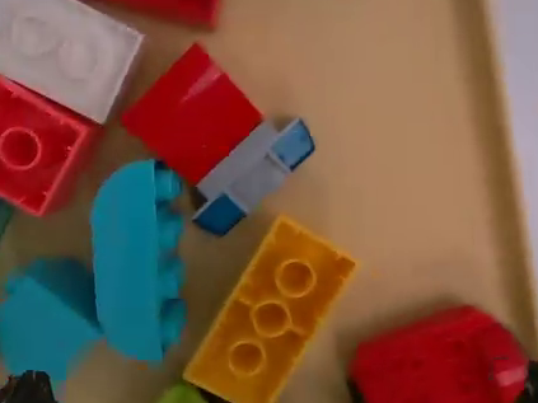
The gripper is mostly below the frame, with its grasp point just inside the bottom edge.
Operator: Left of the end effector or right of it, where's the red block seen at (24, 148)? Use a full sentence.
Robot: The side of the gripper that the red block seen at (24, 148) is on is the left.
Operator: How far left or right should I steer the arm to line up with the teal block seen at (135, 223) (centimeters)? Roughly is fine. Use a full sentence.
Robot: To be in line with the teal block seen at (135, 223), the fingertips should slide 4 centimeters to the left.
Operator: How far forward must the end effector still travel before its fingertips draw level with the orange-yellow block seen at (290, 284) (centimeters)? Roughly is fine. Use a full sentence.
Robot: Counting only the direction the gripper points, the orange-yellow block seen at (290, 284) is ahead of the jaw tips by 7 centimeters.
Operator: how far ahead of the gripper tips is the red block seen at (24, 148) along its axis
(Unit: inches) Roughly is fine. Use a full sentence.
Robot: Along the tool axis, the red block seen at (24, 148) sits beyond the tool tip by 3 inches.
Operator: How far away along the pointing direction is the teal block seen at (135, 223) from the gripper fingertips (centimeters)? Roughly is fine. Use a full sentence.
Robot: Ignoring sideways offset, the teal block seen at (135, 223) is ahead of the fingertips along the approach axis by 6 centimeters.
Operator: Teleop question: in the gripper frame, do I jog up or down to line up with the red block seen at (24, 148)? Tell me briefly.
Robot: It's up.
